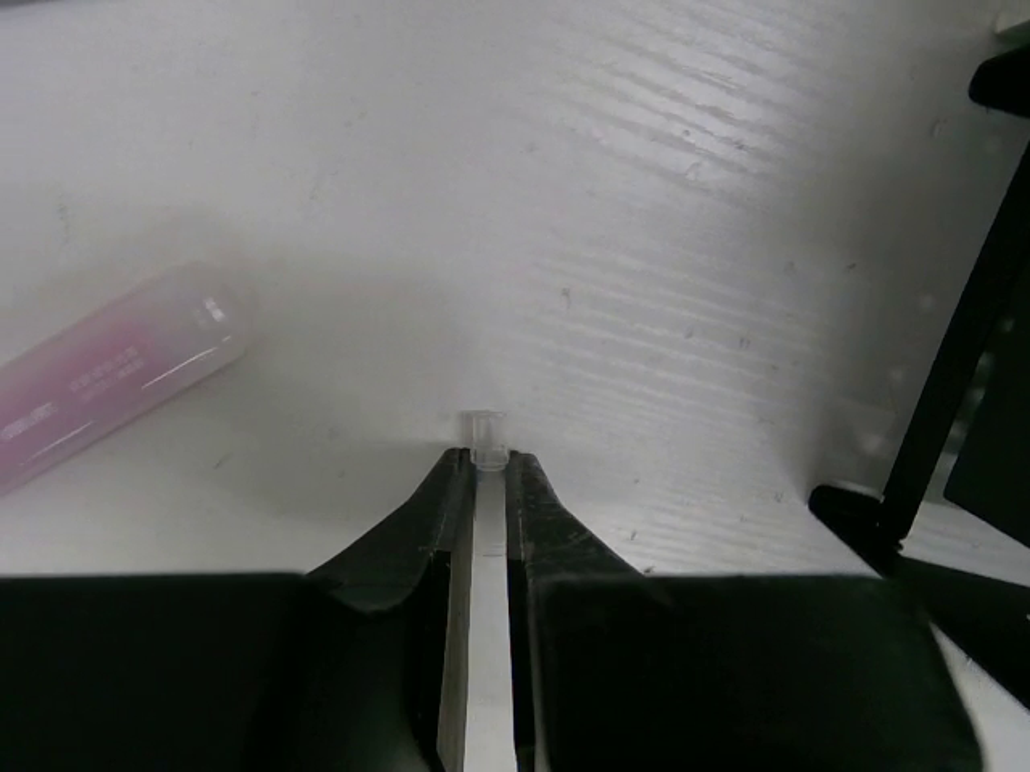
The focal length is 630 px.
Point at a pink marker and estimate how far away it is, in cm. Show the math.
Position in the image: (181, 325)
Opposite edges: (79, 323), (133, 417)
Apparent size = sqrt((133 - 79)^2 + (417 - 323)^2) = 108 px
Physical size: about 2.3 cm
Distance from the camera = focal length * physical size / apparent size = 630 * 2.3 / 108 = 13.4 cm
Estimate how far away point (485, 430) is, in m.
0.153
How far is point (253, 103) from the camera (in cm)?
13.5
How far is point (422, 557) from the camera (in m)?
0.084
